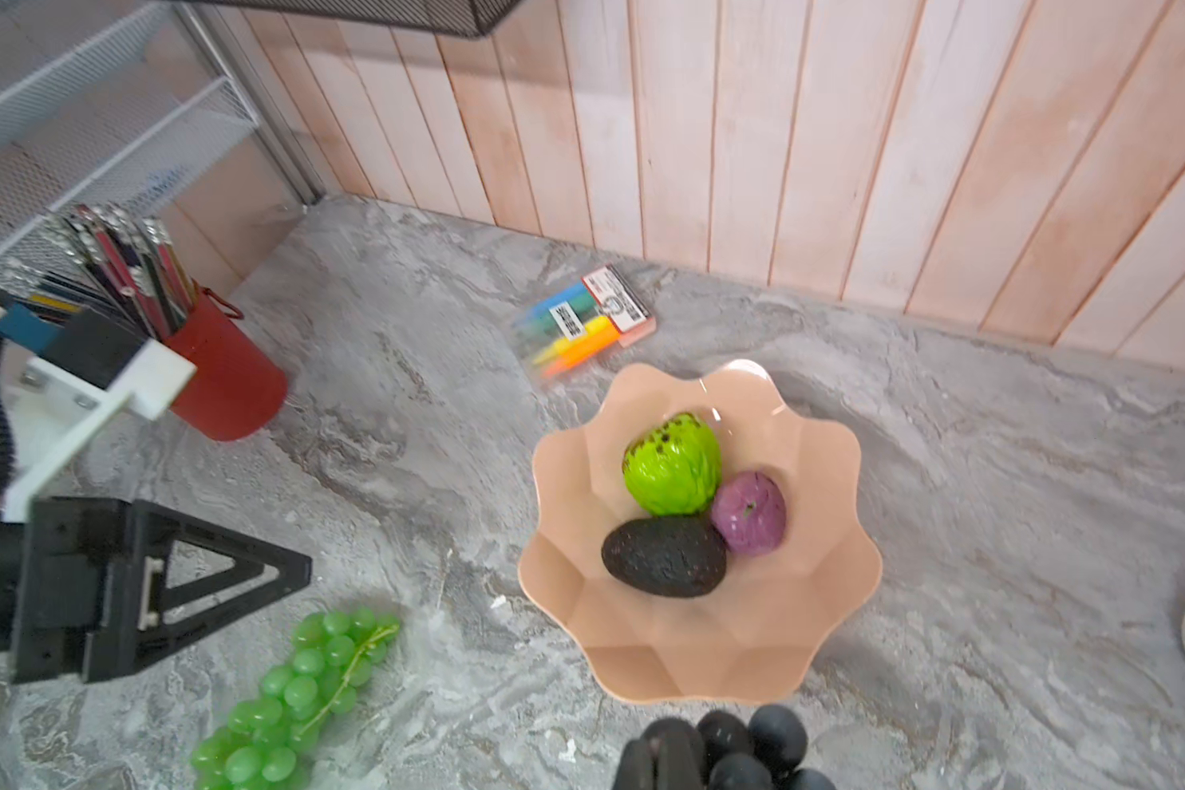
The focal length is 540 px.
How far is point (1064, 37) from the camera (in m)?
0.353
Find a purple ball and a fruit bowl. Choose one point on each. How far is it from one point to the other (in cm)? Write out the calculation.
Purple ball: pixel (750, 501), depth ~ 37.8 cm
Fruit bowl: pixel (728, 644), depth ~ 37.0 cm
Difference across the image ~ 9.3 cm
Depth difference = 37.8 - 37.0 = 0.8 cm
Straight-line distance = sqrt(difference across the image**2 + depth difference**2) = sqrt(9.3**2 + 0.8**2) = 9.3 cm
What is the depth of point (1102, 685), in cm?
36.2
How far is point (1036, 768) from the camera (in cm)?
34.3
